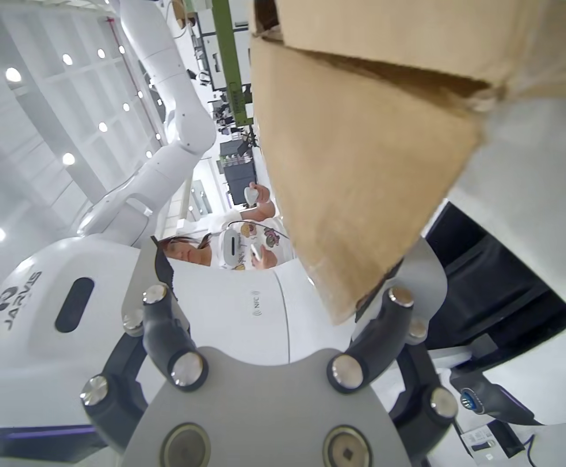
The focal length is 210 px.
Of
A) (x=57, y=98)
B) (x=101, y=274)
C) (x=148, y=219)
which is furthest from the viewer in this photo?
(x=57, y=98)

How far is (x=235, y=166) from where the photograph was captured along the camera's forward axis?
5.72 metres

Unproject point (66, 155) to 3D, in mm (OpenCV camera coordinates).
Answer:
(-3953, -1330, 3830)

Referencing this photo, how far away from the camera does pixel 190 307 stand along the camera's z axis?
285 millimetres

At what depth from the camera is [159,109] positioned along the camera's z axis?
598.1 cm

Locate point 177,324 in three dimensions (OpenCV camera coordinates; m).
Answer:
(-0.033, 0.034, 0.071)

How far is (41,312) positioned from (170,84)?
459 millimetres

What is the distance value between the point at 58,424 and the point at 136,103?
294.75 inches

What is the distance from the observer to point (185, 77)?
0.45m

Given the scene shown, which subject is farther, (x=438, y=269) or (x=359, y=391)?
(x=438, y=269)

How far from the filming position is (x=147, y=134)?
6.09 meters

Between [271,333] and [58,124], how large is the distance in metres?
5.45

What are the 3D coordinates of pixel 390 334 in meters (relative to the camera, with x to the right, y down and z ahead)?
(0.036, 0.034, 0.063)

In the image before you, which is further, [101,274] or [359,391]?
[101,274]

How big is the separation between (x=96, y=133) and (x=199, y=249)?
17.988 ft

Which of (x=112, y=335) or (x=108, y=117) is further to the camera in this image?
(x=108, y=117)

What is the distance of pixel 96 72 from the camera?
4501 mm

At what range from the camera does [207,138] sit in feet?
1.67

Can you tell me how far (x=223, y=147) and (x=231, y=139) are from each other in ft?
1.36

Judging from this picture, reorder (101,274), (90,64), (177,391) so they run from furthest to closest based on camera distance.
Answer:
(90,64), (101,274), (177,391)

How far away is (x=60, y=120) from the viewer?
12.049 feet

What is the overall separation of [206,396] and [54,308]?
289 millimetres

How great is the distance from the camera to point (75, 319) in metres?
0.23
